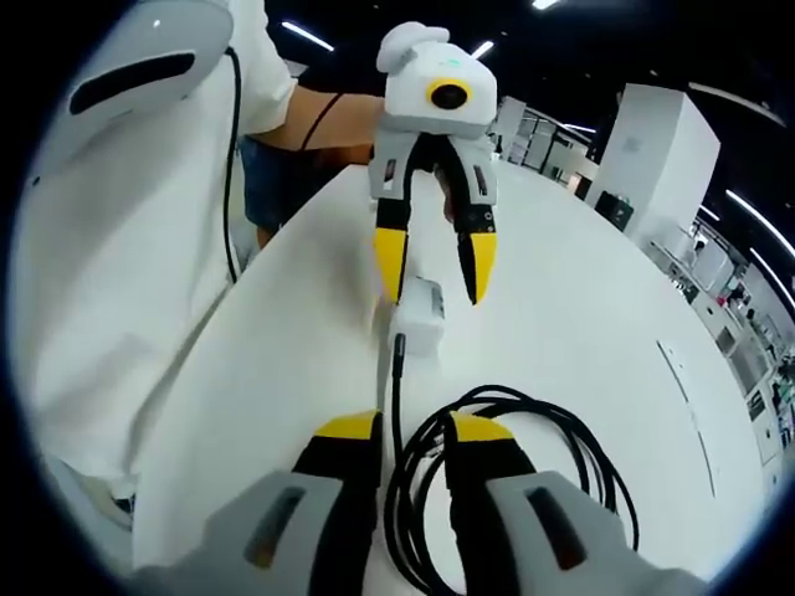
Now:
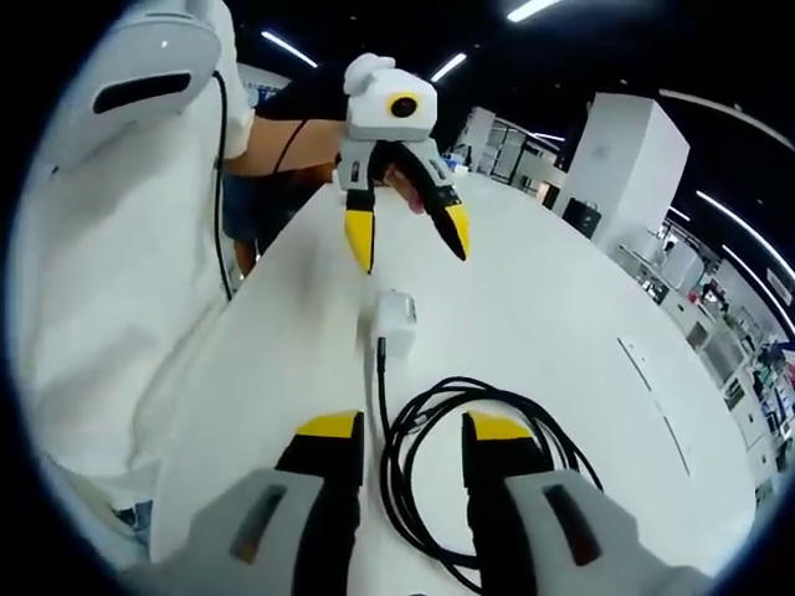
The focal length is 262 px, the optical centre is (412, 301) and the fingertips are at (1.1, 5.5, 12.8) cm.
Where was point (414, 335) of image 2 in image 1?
[440, 331]
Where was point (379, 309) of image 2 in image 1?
[401, 299]
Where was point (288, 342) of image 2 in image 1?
[299, 333]
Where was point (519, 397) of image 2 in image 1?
[558, 410]
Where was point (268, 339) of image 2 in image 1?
[278, 330]
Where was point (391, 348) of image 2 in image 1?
[412, 346]
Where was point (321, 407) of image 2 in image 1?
[338, 407]
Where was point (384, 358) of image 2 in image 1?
[402, 359]
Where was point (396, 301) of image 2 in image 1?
[421, 290]
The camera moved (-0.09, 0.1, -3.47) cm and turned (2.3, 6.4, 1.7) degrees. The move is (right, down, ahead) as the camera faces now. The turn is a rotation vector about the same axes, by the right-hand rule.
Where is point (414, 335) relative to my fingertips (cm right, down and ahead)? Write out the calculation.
Match in image 1: (440, 331)
Lens distortion: small
With the camera's turn undone = (440, 331) rotated by (-2.3, -6.4, -1.7) degrees = (412, 341)
Shift in y = 341 − 335 = 6 px, too small to triangulate
Depth ≈ 21.2 cm
Right of the camera = (x − centre x) × depth ÷ focal length = (414 − 412) × 21.2 ÷ 262 = 0.2 cm
Down from the camera = (y − centre y) × depth ÷ focal length = (335 − 301) × 21.2 ÷ 262 = 2.8 cm
Offset = (right, down, depth) − fingertips = (0.2, 2.8, 21.2) − (1.1, 5.5, 12.8) = (-0.9, -2.7, 8.4) cm
Is that point where the fingertips would close? no
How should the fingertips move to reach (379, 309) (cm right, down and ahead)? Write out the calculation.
Match in image 1: (401, 299)
Lens distortion: small
With the camera's turn undone = (401, 299) rotated by (-2.3, -6.4, -1.7) degrees = (372, 310)
Shift in x = 372 − 379 = -7 px, too small to triangulate
Depth ≈ 22.1 cm
Right of the camera = (x − centre x) × depth ÷ focal length = (379 − 412) × 22.1 ÷ 262 = -2.8 cm
Down from the camera = (y − centre y) × depth ÷ focal length = (309 − 301) × 22.1 ÷ 262 = 0.7 cm
Offset = (right, down, depth) − fingertips = (-2.8, 0.7, 22.1) − (1.1, 5.5, 12.8) = (-3.9, -4.8, 9.3) cm
Is that point where the fingertips would close? no
